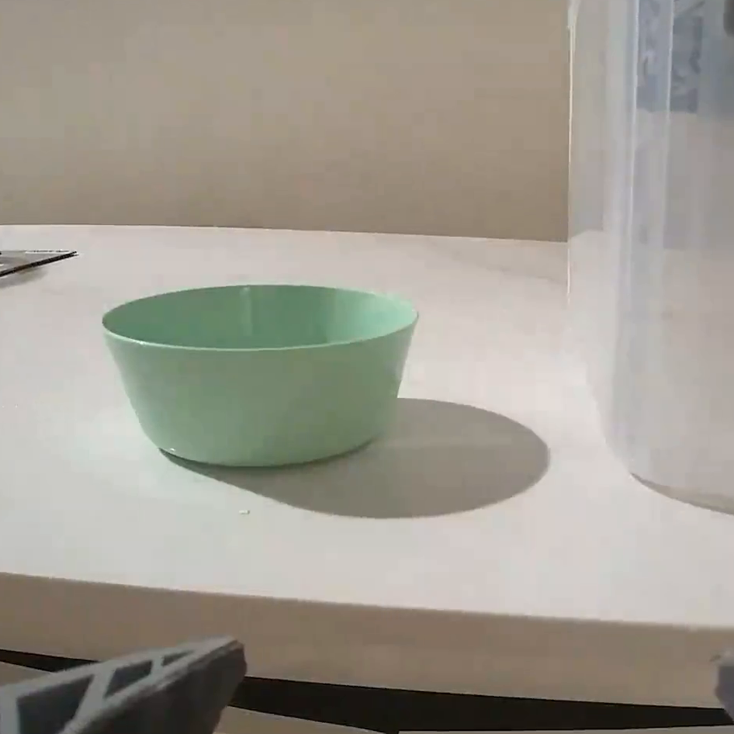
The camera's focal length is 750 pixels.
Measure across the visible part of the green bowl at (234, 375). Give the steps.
Actual size ≈ 9.8 cm
Edge pixels: (120, 375), (401, 375)
Apparent size = 401 - 120 = 281 px
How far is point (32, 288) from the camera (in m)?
0.569
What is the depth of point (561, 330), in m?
0.504
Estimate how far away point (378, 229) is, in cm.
116.5
